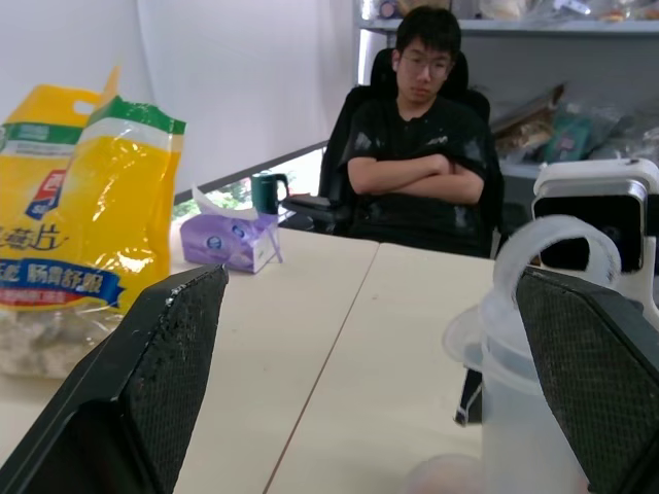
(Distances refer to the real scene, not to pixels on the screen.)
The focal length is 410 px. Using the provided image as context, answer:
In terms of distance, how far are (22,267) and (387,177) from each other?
3.053ft

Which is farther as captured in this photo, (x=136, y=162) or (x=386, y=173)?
(x=386, y=173)

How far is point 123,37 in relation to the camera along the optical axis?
0.843m

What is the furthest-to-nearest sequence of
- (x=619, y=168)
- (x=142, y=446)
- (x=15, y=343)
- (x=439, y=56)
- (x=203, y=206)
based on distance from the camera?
(x=439, y=56) > (x=203, y=206) > (x=15, y=343) > (x=619, y=168) > (x=142, y=446)

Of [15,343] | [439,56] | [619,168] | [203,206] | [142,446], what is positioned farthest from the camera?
[439,56]

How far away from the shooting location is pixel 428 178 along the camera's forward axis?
3.759 ft

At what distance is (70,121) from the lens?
0.438m

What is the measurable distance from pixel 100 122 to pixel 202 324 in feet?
1.245

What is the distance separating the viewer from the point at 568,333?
79mm

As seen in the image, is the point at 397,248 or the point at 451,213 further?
the point at 451,213

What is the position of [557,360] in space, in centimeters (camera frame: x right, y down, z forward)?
(4.7, 2.2, 8.2)

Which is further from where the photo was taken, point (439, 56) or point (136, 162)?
point (439, 56)

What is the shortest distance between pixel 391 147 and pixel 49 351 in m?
1.025

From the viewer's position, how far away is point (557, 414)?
81 millimetres

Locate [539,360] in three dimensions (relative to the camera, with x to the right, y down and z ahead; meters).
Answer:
(0.047, 0.024, 0.089)

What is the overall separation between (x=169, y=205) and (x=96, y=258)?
3.30 inches

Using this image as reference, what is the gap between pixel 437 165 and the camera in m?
1.136

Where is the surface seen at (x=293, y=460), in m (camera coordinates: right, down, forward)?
(-0.026, 0.166, 0.322)

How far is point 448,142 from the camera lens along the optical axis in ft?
3.772

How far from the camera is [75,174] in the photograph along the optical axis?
376 millimetres

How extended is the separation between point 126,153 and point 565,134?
4.867 ft

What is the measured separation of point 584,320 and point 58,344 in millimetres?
413

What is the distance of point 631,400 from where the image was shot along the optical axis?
63mm
